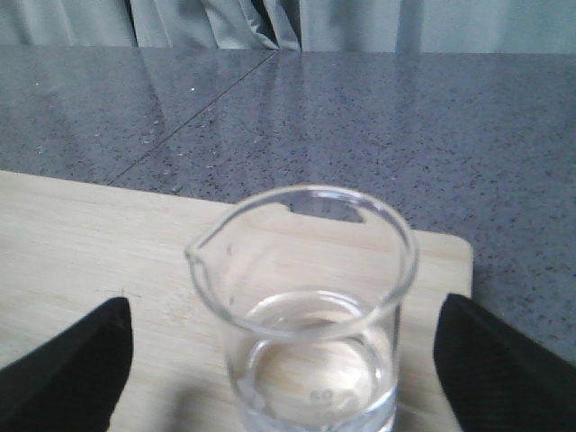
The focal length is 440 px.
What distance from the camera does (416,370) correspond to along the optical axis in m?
0.134

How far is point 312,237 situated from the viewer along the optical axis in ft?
0.622

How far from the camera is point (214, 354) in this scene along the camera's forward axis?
0.145 metres

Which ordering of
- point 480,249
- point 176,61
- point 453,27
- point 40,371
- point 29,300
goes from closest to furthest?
point 40,371
point 29,300
point 480,249
point 453,27
point 176,61

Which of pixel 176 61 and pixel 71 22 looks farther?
pixel 71 22

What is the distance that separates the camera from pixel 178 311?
0.162 meters

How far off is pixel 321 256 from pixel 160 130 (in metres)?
0.219

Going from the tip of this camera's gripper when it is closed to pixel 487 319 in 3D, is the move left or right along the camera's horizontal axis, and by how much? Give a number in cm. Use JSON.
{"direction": "right", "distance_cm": 4.3}

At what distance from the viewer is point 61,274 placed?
0.186 meters

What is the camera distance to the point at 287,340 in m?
0.107

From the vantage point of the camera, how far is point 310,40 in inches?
19.53

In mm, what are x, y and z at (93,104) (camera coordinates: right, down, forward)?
(-182, -93, 407)

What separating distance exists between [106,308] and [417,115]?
0.930 feet

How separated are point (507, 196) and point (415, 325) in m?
0.124

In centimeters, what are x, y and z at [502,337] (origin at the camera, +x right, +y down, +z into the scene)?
(4.3, 2.7, 9.0)

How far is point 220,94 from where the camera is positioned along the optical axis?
0.408m

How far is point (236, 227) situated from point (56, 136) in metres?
0.241

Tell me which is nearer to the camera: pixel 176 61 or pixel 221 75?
pixel 221 75

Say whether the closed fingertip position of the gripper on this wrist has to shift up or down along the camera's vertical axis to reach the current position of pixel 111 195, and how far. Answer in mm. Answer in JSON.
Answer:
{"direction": "up", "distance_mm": 38}

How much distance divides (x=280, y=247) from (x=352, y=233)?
3.5cm

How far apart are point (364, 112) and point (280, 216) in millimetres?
186

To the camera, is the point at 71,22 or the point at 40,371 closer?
the point at 40,371

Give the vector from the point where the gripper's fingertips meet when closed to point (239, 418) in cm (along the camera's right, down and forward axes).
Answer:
(-1.5, 2.8, 0.8)

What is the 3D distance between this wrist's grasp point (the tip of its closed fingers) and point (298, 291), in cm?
4.9

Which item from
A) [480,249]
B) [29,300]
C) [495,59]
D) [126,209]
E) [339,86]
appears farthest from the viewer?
[495,59]

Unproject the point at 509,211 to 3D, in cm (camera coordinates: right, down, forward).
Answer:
(11.1, 0.2, 22.6)

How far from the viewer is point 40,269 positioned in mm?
190
